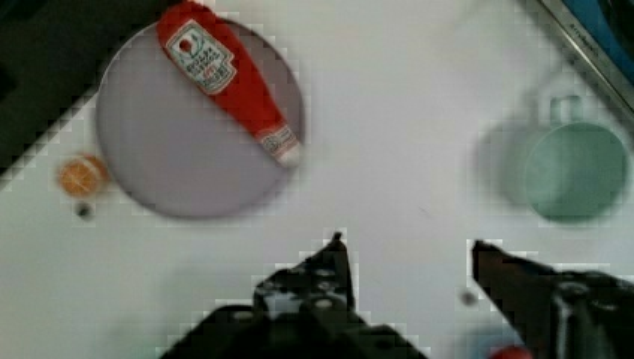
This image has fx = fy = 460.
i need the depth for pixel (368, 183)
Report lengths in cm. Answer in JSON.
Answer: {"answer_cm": 55.0}
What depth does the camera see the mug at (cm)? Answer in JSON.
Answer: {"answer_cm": 53.0}
